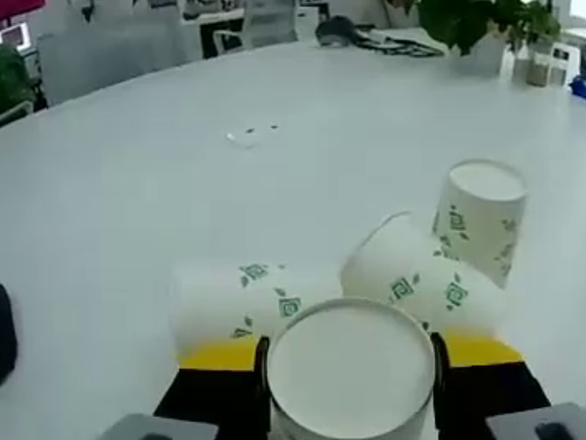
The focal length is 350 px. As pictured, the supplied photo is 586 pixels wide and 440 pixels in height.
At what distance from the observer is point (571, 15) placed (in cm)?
327.1

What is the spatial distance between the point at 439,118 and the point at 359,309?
44.9cm

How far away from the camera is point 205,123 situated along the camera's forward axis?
0.516 m

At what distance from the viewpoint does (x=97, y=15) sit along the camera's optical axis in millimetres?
1626

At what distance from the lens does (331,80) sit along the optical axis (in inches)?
26.05

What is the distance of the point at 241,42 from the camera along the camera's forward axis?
2183mm

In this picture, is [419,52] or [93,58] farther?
[419,52]

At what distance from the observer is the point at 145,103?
0.637 meters

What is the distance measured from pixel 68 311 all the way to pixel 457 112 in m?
0.568

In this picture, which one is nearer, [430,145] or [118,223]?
[118,223]

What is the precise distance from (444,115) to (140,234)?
1.480ft

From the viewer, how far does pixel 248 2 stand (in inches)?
77.38

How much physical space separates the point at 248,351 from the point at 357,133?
39.0 centimetres

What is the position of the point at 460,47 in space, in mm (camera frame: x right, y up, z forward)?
(373, 386, 657)

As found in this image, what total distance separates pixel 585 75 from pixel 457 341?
842 mm

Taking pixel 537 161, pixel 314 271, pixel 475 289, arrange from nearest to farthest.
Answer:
pixel 475 289 → pixel 314 271 → pixel 537 161

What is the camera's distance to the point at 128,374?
196 millimetres

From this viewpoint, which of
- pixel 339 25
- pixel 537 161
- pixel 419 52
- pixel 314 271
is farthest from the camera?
pixel 339 25

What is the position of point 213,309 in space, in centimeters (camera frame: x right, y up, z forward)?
(-3.8, -4.3, 16.0)

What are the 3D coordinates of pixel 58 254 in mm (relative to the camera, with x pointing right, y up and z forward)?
(-232, -42, 290)

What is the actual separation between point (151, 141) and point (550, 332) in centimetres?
51.6

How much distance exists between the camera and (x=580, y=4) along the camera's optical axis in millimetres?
3065

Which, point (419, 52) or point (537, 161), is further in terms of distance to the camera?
point (419, 52)
